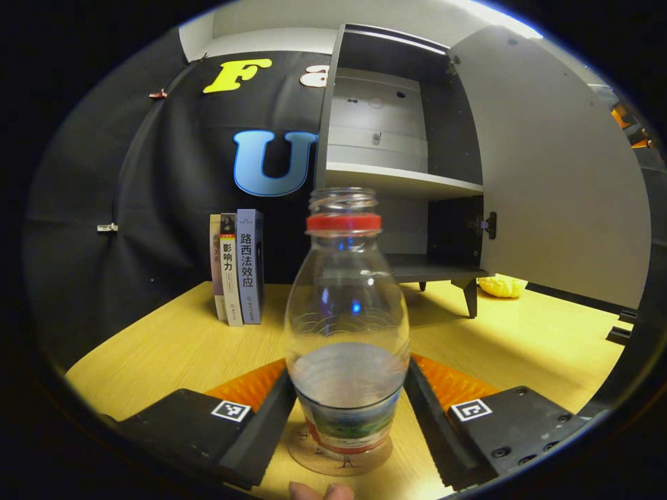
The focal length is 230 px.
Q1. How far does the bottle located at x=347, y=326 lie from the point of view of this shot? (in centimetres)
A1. Somewhere near 8.7 centimetres.

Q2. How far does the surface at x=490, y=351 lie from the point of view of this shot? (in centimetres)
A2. Somewhere near 28.0 centimetres.

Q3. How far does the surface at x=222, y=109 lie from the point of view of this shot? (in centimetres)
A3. Somewhere near 64.3 centimetres.

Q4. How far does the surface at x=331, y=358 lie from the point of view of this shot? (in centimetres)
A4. Somewhere near 8.7 centimetres.

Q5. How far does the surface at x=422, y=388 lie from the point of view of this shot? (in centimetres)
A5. Somewhere near 8.6 centimetres.

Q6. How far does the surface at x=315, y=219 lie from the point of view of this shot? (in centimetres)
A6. Somewhere near 9.4 centimetres.

